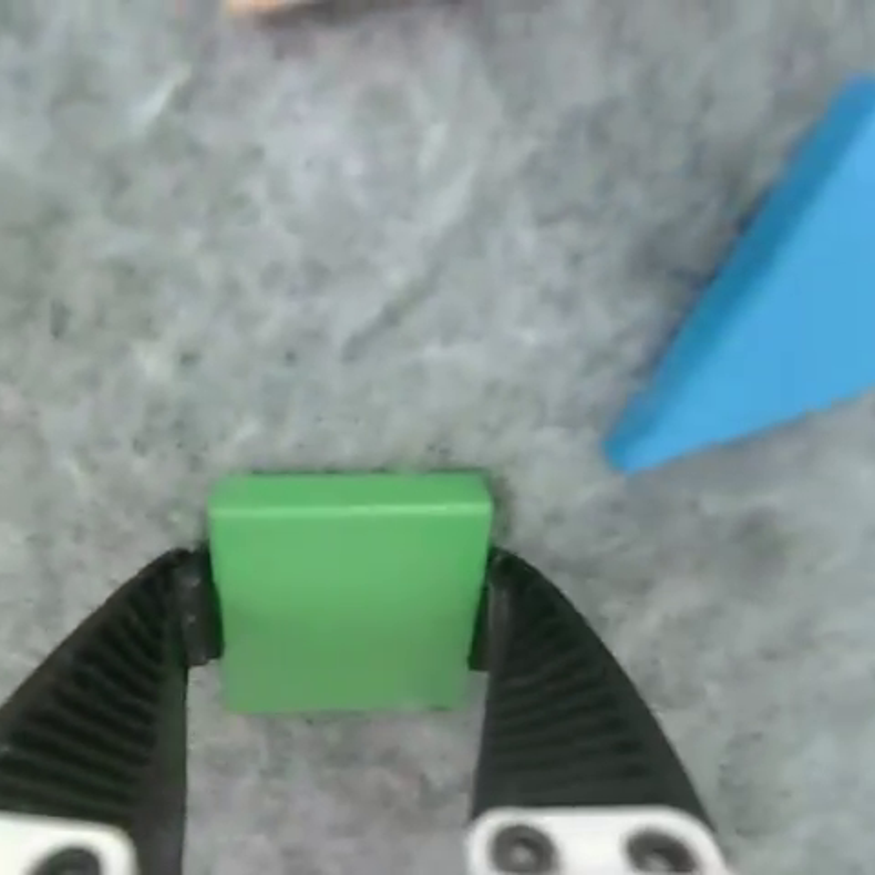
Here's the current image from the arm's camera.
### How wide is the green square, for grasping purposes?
1.4 inches

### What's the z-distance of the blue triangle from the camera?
3.5 inches

